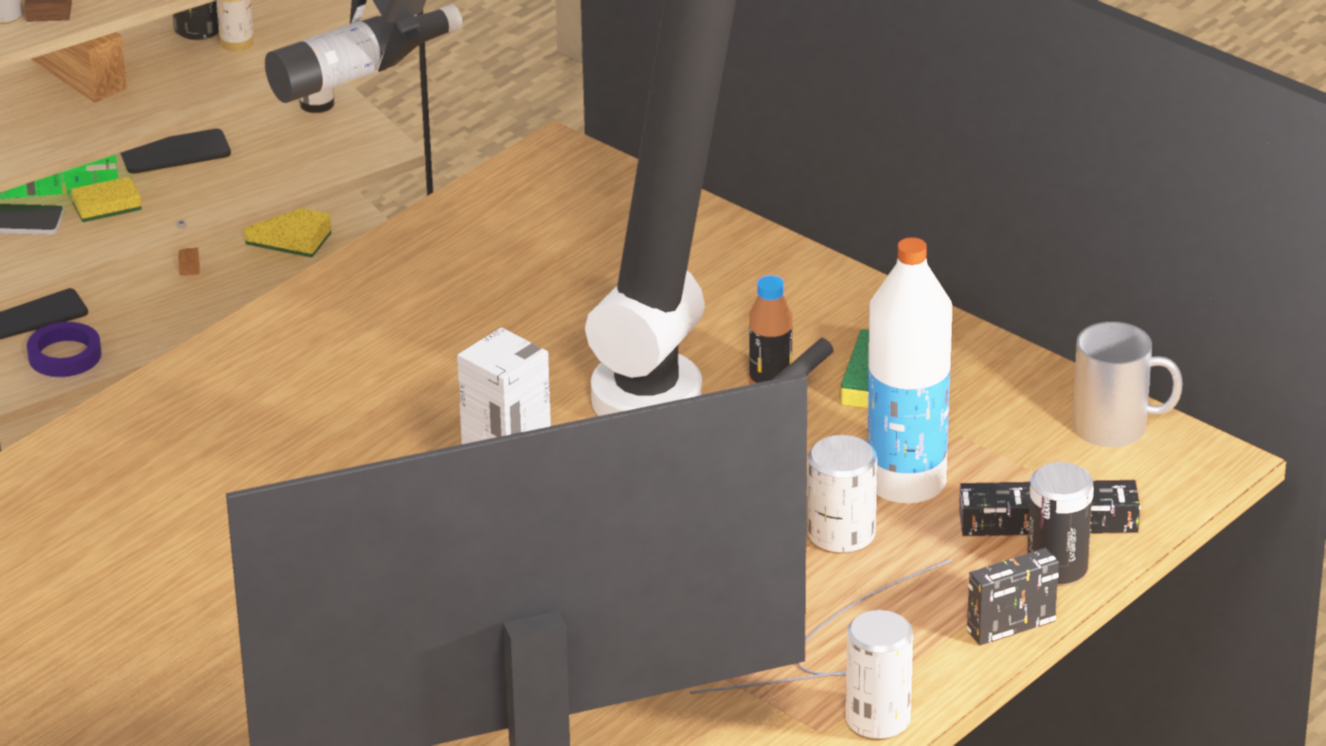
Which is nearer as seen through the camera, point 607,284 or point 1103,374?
point 1103,374

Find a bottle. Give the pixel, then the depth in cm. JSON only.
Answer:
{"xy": [345, 54], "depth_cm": 459.0}

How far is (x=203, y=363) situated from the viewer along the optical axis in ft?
15.71

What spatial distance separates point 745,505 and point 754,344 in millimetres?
739

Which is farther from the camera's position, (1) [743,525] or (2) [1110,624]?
(2) [1110,624]

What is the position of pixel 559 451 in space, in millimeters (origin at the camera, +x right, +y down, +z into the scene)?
(-97, 73, 3854)

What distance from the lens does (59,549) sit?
14.779 feet

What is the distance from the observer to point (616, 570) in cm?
395.7

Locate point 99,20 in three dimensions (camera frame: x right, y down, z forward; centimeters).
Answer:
(-77.1, -48.3, 566.5)

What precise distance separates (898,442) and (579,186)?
2.442 feet

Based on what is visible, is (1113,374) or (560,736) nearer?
(560,736)

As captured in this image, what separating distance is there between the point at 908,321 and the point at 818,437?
28.4 centimetres

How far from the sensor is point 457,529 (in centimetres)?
386.7

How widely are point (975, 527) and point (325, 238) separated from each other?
198.4 cm

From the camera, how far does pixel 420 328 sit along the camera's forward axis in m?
4.84

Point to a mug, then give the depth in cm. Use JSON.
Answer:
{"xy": [1116, 384], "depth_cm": 457.9}

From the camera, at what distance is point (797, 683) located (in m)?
4.30

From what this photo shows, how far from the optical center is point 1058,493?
4.36 m

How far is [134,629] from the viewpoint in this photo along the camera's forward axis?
4.39 metres
